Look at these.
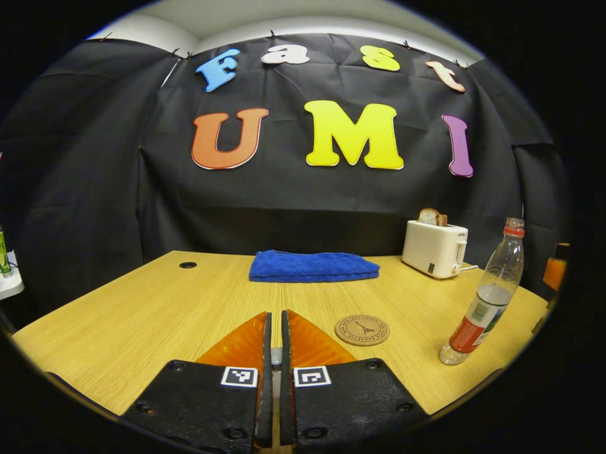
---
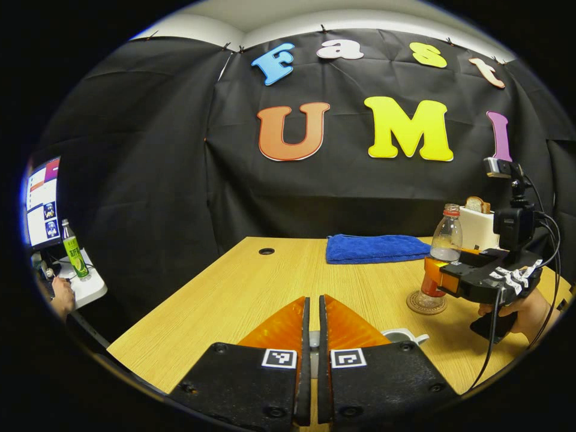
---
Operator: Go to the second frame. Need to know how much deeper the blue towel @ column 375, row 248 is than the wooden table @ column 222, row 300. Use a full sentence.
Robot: The depth gap between the wooden table @ column 222, row 300 and the farther blue towel @ column 375, row 248 is 16.1 cm.
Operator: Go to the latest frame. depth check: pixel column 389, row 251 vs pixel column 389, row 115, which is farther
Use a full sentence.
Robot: Between pixel column 389, row 251 and pixel column 389, row 115, the more distant from the lens is pixel column 389, row 115.
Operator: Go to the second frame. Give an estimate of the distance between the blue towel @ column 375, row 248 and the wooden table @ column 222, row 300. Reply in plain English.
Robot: Straight-line distance, the blue towel @ column 375, row 248 to the wooden table @ column 222, row 300: 43.8 cm.
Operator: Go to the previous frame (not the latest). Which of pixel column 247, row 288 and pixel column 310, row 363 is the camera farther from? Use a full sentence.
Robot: Of the two, pixel column 247, row 288 and pixel column 310, row 363, the farther is pixel column 247, row 288.
